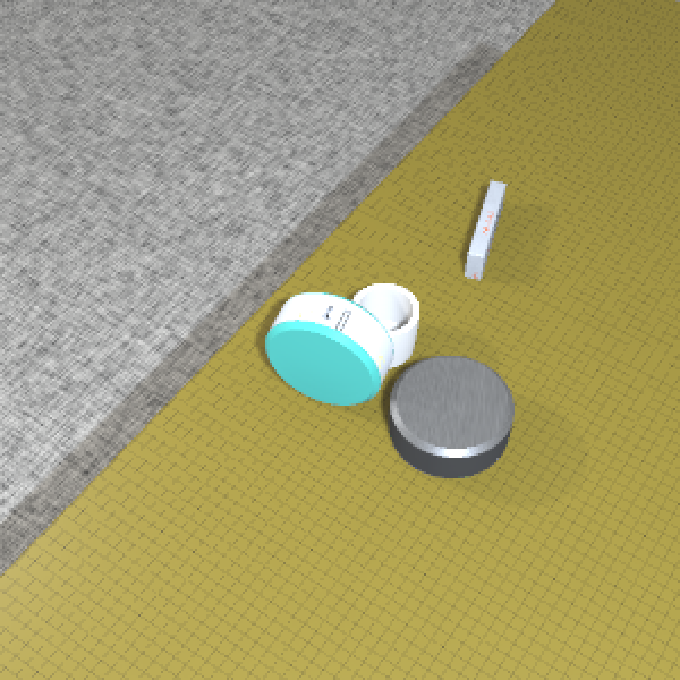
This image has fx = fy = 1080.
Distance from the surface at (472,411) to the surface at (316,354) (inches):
4.4
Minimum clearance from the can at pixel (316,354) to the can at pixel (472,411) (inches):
0.3
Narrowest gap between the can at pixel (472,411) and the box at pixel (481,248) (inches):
4.0
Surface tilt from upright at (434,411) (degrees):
90
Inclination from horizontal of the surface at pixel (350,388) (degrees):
90
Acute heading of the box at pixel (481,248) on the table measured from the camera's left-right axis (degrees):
73
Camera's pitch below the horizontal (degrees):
52
